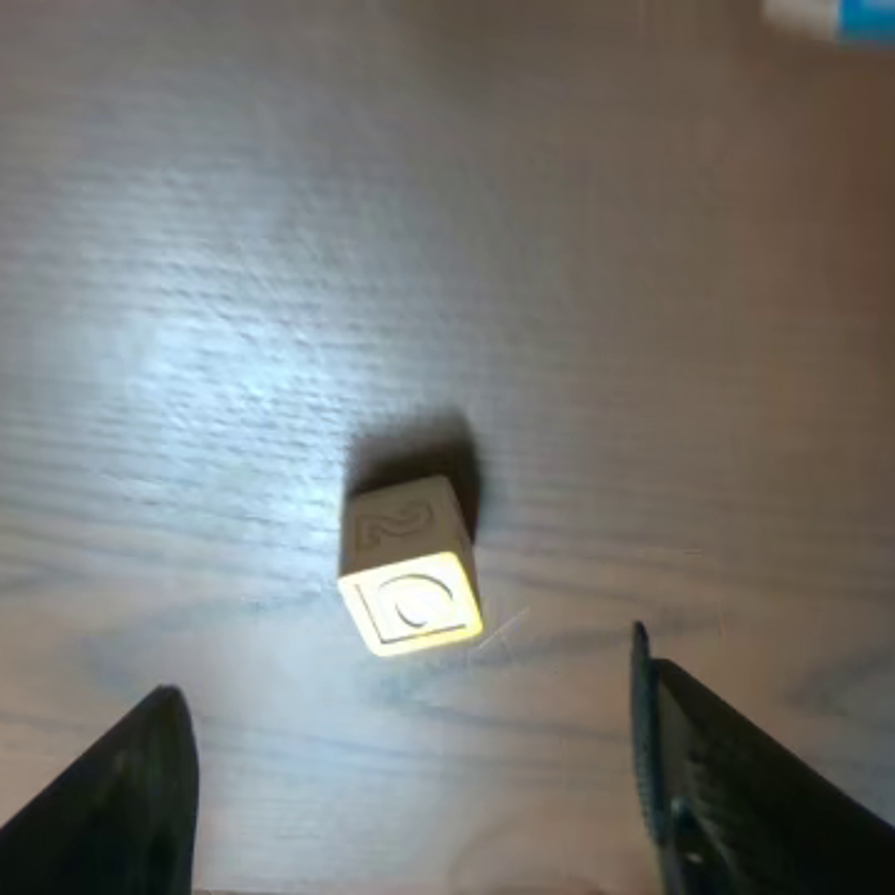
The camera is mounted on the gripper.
Measured from the fingertips, the cube seen at (408, 573) is 98 millimeters away.
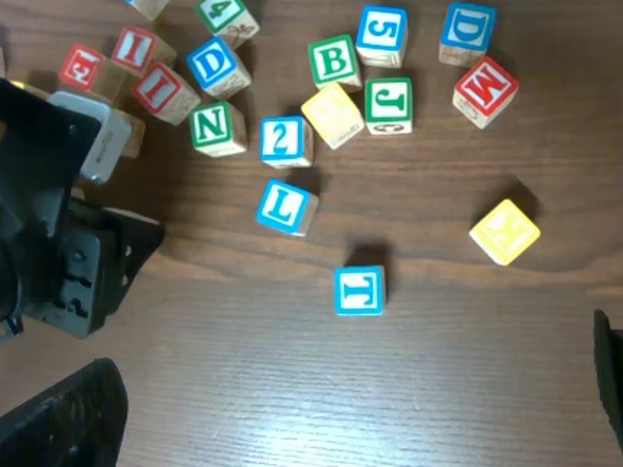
Measured from the fingertips, the blue block seen at (357, 279) is 208 millimeters away.
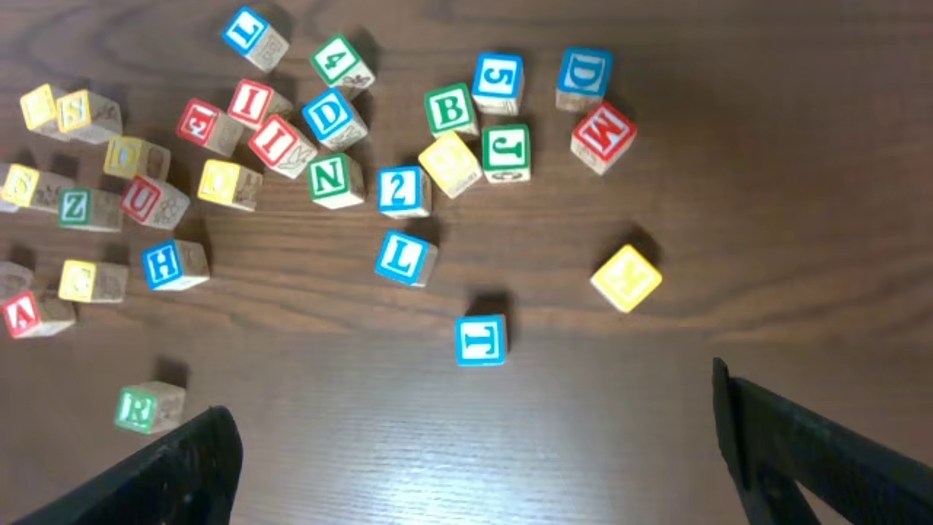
Measured from the fingertips, the yellow block seen at (76, 289) is 400 millimeters away.
